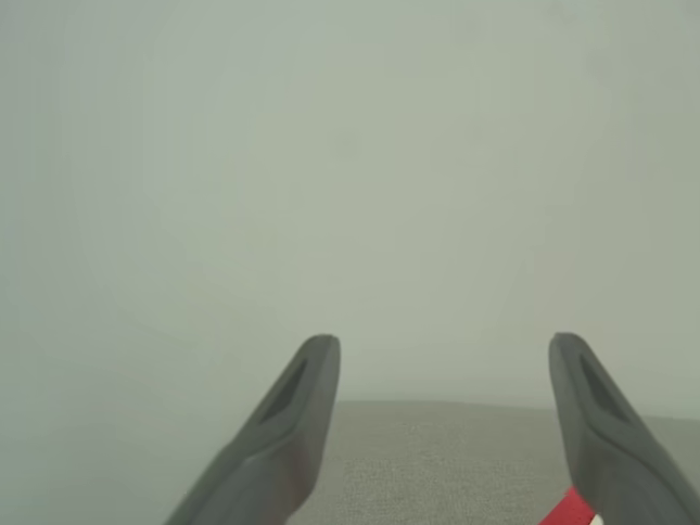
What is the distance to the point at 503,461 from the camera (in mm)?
372

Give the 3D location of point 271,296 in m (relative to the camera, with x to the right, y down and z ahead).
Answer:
(-0.071, 0.033, 0.518)

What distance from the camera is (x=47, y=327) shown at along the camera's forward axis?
53.0cm

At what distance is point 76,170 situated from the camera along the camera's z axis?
484 mm

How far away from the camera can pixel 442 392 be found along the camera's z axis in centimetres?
54.6

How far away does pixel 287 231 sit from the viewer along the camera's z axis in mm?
498

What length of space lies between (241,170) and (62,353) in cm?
24.7

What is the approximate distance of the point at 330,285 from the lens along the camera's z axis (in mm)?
513

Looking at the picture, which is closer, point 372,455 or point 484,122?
point 372,455

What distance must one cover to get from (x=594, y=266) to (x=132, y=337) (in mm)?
452

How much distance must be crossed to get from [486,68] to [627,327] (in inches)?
11.86

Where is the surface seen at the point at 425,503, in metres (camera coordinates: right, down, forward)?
(0.048, 0.159, 0.326)

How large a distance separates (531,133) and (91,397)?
490mm

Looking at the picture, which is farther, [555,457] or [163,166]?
[163,166]

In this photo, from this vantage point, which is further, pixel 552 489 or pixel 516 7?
pixel 516 7

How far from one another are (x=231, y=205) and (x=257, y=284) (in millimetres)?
75

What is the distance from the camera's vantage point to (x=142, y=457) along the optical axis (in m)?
0.579

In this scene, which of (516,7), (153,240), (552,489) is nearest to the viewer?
(552,489)

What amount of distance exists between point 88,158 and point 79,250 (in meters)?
0.080

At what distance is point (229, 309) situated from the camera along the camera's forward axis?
0.523 meters

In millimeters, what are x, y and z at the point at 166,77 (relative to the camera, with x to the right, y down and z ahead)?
(-137, -141, 459)

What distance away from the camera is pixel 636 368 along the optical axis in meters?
0.532

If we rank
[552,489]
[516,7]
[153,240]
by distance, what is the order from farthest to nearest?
[153,240] → [516,7] → [552,489]
